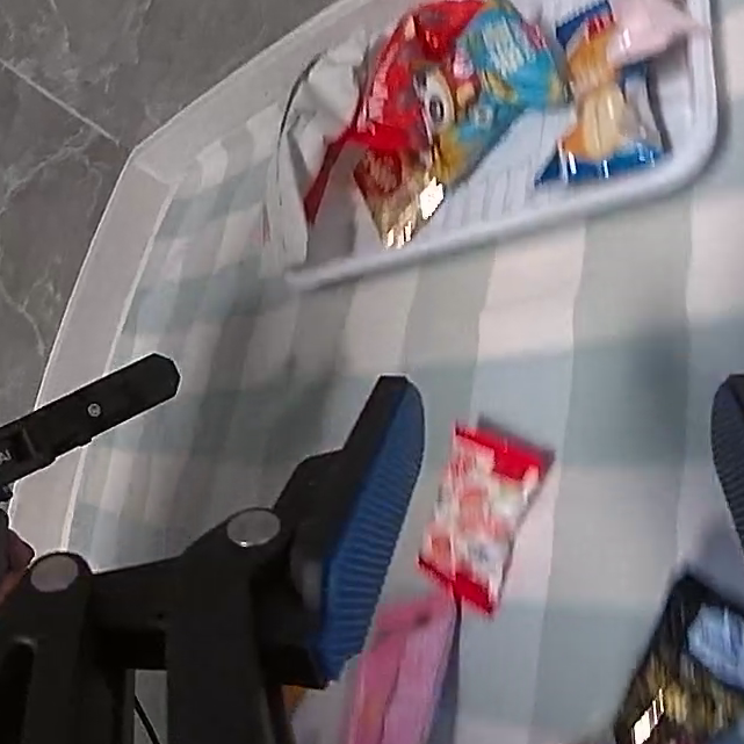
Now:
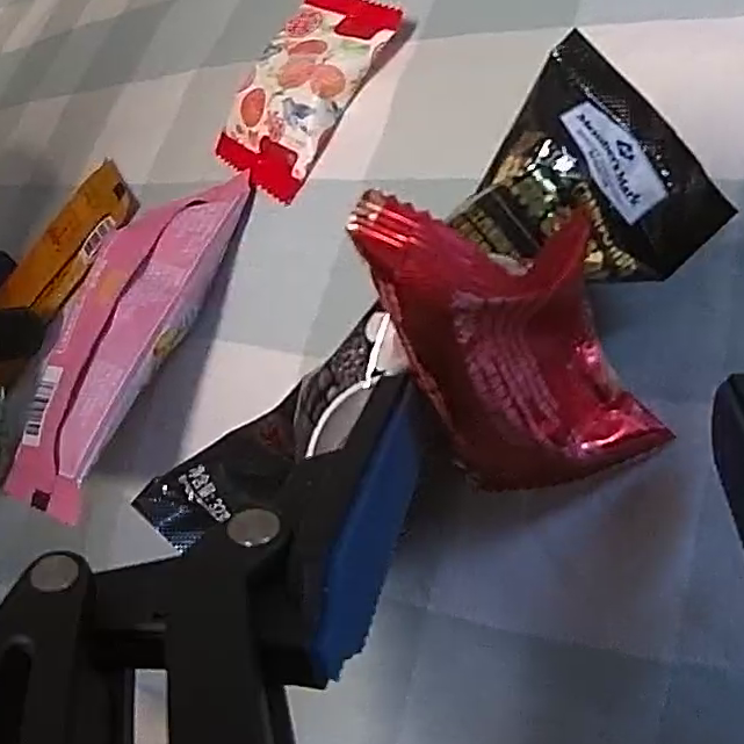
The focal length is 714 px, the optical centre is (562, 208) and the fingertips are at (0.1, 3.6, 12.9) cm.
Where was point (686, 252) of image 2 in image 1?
out of view
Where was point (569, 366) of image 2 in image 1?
out of view
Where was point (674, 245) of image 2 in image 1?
out of view
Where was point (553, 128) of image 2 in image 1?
[678, 645]
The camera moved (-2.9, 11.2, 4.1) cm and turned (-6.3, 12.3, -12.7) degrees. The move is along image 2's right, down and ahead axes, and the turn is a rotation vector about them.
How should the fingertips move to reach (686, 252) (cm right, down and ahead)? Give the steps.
Same point in image 1: out of view, so can't triangulate
Estimated depth: about 14.0 cm
Right of the camera = (x - centre x) * depth / focal length = (686 - 562) * 14.0 / 714 = 2.4 cm
Down from the camera = (y - centre y) * depth / focal length = (252 - 208) * 14.0 / 714 = 0.9 cm
Offset = (right, down, depth) - fingertips = (2.4, 0.9, 14.0) - (0.1, 3.6, 12.9) = (2.3, -2.7, 1.1) cm
Would closing now pinch that exact spot? no
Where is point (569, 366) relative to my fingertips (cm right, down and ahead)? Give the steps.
Same point in image 1: out of view, so can't triangulate
Estimated depth: about 11.9 cm
Right of the camera = (x - centre x) * depth / focal length = (569 - 562) * 11.9 / 714 = 0.1 cm
Down from the camera = (y - centre y) * depth / focal length = (366 - 208) * 11.9 / 714 = 2.6 cm
Offset = (right, down, depth) - fingertips = (0.1, 2.6, 11.9) - (0.1, 3.6, 12.9) = (0.0, -1.0, -1.0) cm
Would closing now pinch that exact spot? maybe
